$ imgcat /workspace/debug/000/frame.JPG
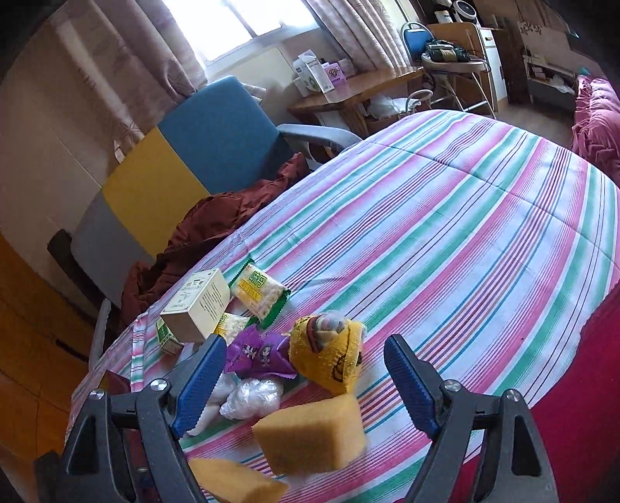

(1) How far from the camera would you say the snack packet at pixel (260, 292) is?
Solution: about 29.5 centimeters
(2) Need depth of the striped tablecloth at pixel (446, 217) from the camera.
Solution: about 24.5 centimeters
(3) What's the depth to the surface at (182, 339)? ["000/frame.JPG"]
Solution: about 26.8 centimeters
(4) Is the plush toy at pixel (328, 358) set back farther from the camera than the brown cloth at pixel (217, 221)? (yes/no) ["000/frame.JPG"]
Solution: no
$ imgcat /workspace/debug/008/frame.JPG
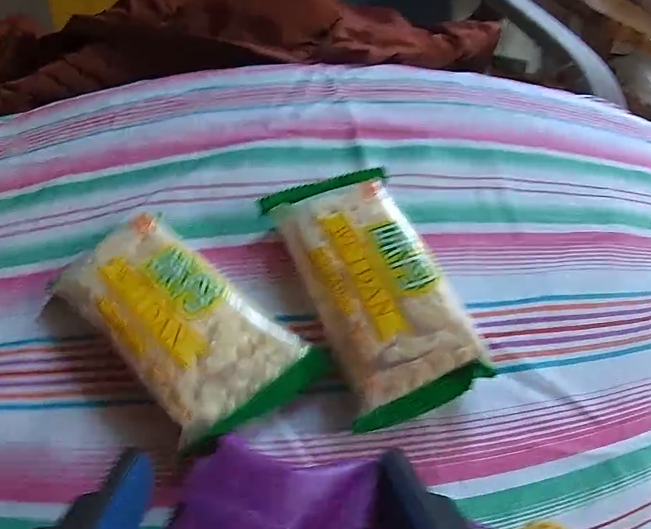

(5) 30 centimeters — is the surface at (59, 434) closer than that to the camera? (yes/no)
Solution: yes
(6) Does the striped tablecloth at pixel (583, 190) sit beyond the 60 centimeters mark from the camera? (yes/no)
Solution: no
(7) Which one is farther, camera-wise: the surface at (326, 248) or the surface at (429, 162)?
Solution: the surface at (429, 162)
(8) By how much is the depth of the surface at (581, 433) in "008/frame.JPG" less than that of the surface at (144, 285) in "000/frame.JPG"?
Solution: 45.0 centimeters
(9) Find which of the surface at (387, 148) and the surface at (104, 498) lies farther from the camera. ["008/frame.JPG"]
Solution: the surface at (387, 148)
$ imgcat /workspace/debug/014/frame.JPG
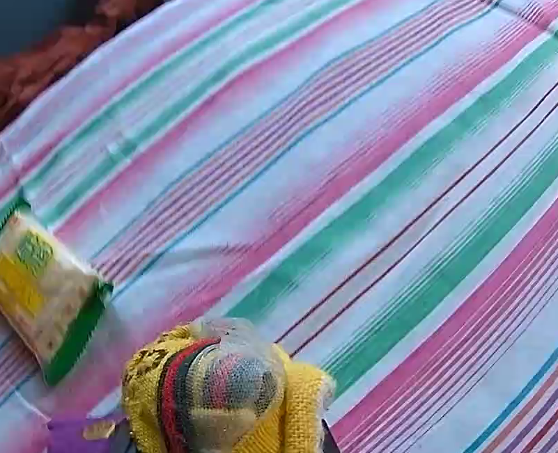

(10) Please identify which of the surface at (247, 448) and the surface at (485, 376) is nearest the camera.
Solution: the surface at (247, 448)
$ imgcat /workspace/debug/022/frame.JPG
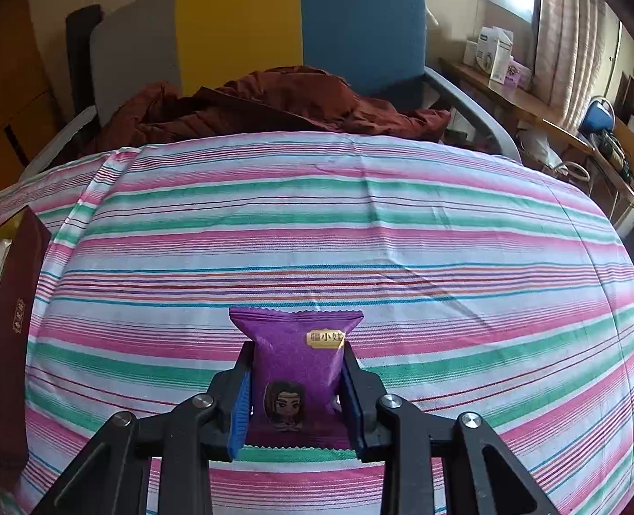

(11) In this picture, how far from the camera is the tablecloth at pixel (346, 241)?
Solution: about 22.1 centimeters
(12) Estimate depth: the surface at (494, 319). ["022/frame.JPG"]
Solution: about 18.4 centimeters
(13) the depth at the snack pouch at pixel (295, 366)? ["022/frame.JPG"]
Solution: about 9.3 centimeters
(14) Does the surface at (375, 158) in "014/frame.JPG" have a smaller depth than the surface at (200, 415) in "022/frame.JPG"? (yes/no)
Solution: no
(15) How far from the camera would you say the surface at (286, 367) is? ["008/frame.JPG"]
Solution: about 14.0 centimeters
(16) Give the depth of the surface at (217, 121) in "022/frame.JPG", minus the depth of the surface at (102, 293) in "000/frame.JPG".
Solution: -48.7 centimeters
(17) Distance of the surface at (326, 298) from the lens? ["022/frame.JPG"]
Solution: about 19.1 centimeters
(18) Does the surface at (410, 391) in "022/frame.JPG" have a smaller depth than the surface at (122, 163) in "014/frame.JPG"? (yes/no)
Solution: yes
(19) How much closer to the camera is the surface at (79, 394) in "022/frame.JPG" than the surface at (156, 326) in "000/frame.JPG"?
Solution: 22.7 centimeters
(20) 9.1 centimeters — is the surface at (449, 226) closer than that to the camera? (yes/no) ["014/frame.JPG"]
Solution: no
